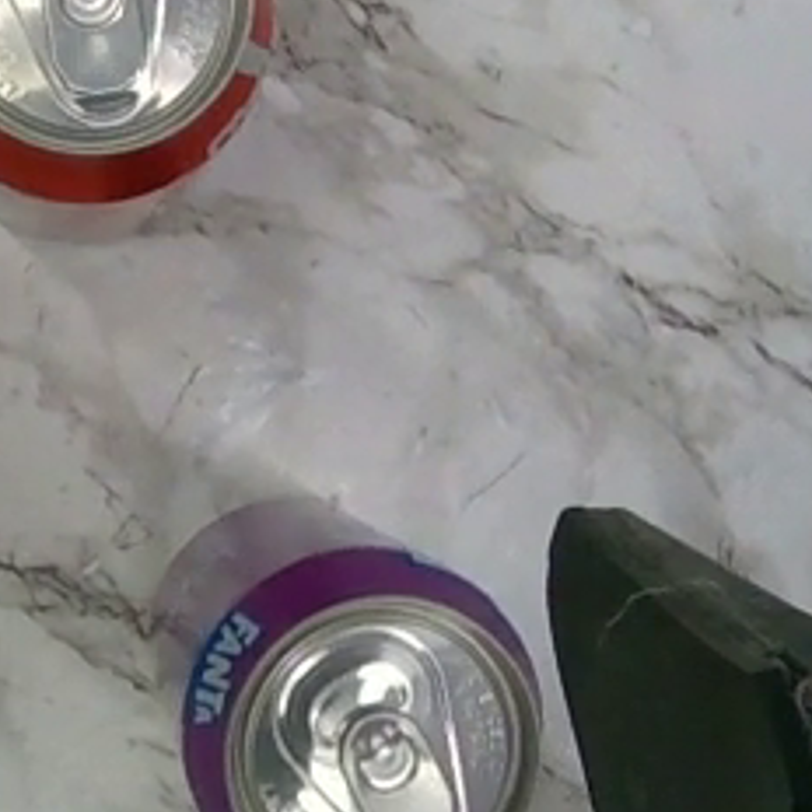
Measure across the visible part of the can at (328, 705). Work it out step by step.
Real span ≈ 6.1 cm
Edges: (182, 739), (526, 661)
Span in pixels = √((526 − 182)² + (739 − 661)²) = 353 px
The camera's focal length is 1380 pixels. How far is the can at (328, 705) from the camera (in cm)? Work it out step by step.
Distance from the camera = focal length × real span ÷ span in pixels = 1380 × 6.1 ÷ 353 = 23.8 cm
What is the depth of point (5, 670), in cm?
33.7
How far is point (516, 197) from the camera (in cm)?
35.0
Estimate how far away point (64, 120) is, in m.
0.22
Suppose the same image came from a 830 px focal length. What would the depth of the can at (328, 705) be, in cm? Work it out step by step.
Distance from the camera = focal length × real span ÷ span in pixels = 830 × 6.1 ÷ 353 = 14.3 cm
